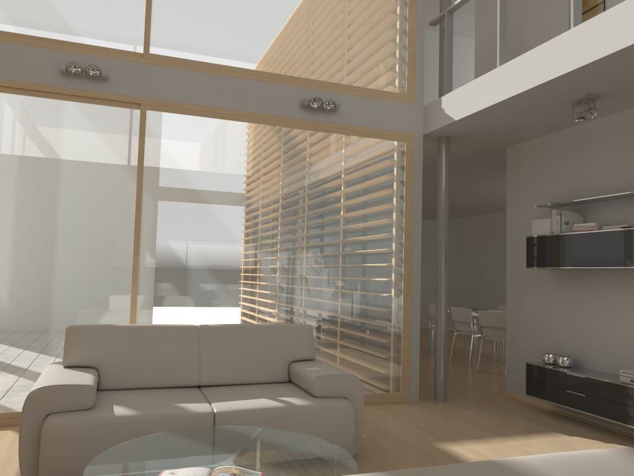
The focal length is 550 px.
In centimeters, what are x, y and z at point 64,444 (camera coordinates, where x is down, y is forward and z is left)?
(111, 295, 136)

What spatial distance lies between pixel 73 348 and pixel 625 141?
182 inches

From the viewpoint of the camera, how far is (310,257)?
5164 mm

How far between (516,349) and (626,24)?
345cm

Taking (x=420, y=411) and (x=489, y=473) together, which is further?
(x=420, y=411)

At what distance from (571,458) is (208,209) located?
402cm

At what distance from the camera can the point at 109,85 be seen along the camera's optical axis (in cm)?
462

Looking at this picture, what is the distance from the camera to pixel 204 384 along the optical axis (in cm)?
383

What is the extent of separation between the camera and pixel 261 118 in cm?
507

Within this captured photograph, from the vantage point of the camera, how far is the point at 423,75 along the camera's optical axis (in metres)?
5.70

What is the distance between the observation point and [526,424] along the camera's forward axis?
4709mm

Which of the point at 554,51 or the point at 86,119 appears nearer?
the point at 554,51

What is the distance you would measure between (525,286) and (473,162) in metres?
1.89

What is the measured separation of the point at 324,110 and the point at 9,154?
2.70 metres

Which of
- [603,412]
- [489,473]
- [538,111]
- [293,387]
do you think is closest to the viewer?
[489,473]

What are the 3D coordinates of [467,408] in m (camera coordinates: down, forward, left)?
(1.63, 5.26, -1.44)

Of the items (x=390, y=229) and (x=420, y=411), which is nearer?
(x=420, y=411)

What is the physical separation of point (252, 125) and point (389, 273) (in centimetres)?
194

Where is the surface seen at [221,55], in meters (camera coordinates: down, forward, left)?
(-1.65, 4.97, 0.86)

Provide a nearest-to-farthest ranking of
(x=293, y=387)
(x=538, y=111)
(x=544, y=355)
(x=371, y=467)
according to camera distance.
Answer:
(x=371, y=467)
(x=293, y=387)
(x=538, y=111)
(x=544, y=355)

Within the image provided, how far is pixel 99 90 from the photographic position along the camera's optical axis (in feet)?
15.1

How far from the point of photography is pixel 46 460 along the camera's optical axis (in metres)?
2.93

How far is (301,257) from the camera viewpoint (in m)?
5.13
